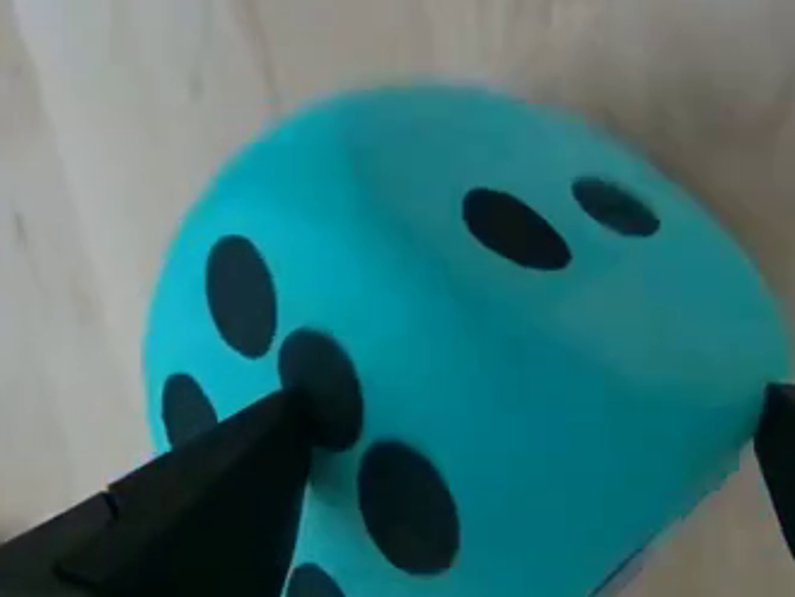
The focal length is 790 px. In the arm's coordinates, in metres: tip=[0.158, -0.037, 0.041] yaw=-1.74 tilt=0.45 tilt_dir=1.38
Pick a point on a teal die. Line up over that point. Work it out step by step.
Teal die: pixel (450, 414)
Spot straight below the gripper: (528, 413)
Error right in the image ≈ -0.001 m
Error up in the image ≈ 0.011 m
Image right, in the arm's axes = (cos(yaw), sin(yaw)) = (cos(-1.74), sin(-1.74)) = (-0.168, -0.986)
Image up, in the arm's axes = (-sin(yaw), cos(yaw)) = (0.986, -0.168)
Move = error right * image right + error up * image up = -0.001 * (-0.168, -0.986) + 0.011 * (0.986, -0.168) = (0.011, -0.001) m
Goal = tip + move = (0.158, -0.037) + (0.011, -0.001) = (0.169, -0.038) m
Distance to move = sqrt(0.011^2 + (-0.001)^2) = 0.011 m
Already lined up (within 0.02 m)? 0.011 < 0.02, so yes
